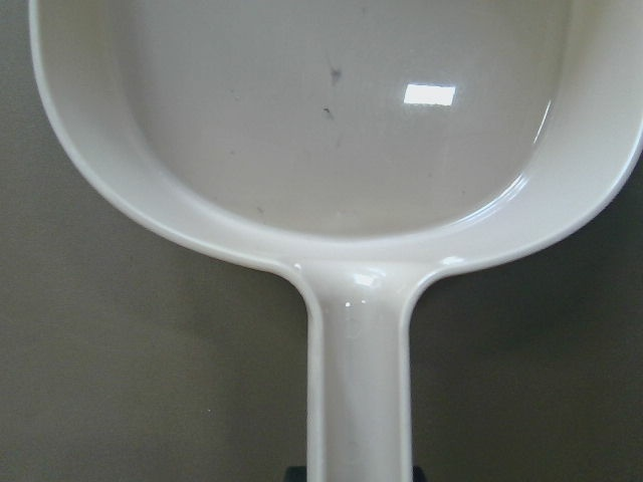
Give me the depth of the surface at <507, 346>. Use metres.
0.212
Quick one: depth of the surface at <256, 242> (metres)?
0.183
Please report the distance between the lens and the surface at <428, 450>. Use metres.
0.210
